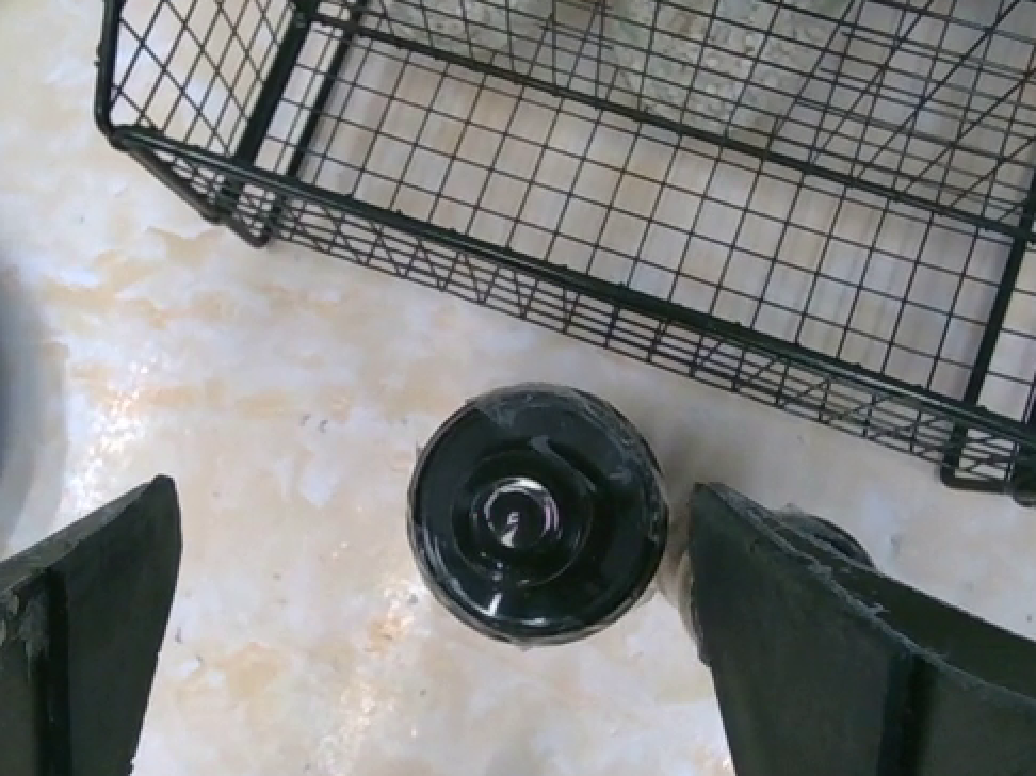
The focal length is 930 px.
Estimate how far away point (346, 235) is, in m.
0.31
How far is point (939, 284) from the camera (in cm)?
30.4
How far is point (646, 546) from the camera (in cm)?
19.8
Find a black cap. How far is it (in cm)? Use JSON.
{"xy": [540, 512], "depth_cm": 16.9}
